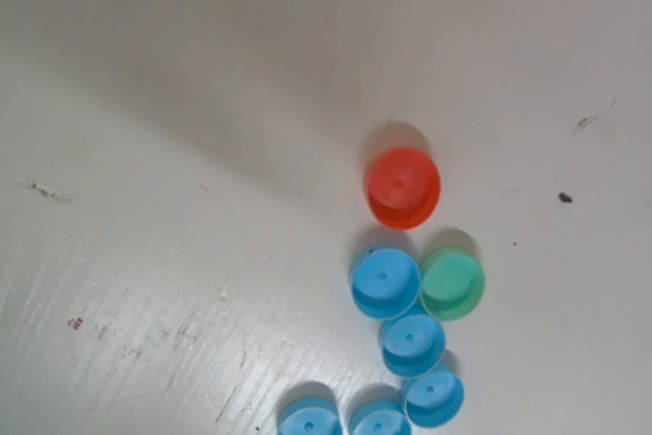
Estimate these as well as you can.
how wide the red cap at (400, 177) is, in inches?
1.0 inches
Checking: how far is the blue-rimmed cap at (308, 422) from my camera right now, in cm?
17.0 centimeters
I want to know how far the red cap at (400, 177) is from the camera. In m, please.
0.147 meters
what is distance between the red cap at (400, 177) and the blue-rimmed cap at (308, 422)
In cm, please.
9.9 centimeters
